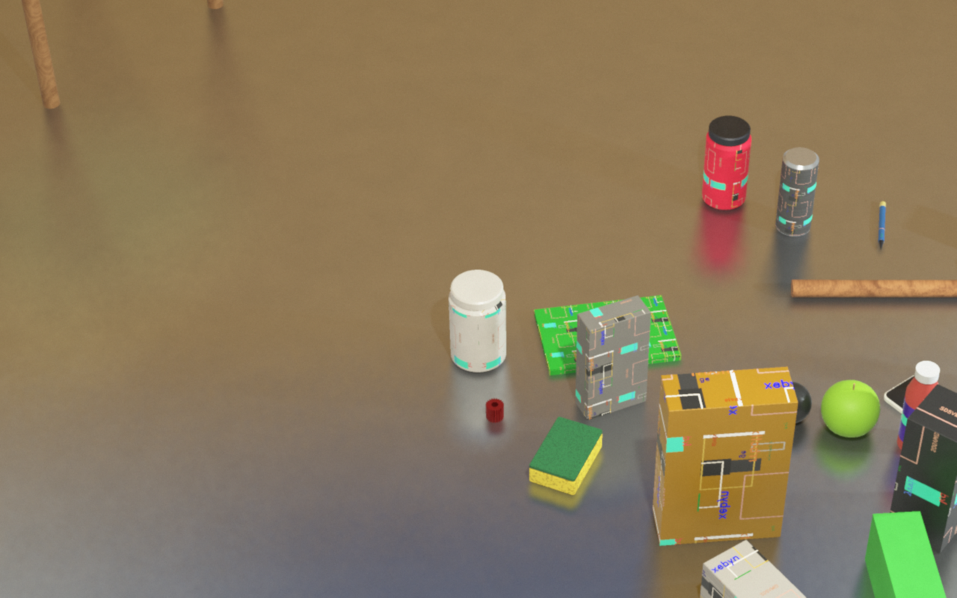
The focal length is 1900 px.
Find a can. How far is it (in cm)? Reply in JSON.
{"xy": [797, 191], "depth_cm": 280.0}
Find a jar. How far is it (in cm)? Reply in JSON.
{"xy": [727, 162], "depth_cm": 284.4}
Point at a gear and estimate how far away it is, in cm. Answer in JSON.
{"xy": [494, 410], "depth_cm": 256.4}
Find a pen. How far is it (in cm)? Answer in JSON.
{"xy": [881, 223], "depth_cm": 286.7}
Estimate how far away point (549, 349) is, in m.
2.67
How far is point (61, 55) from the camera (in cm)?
325.9
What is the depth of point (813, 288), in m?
2.74
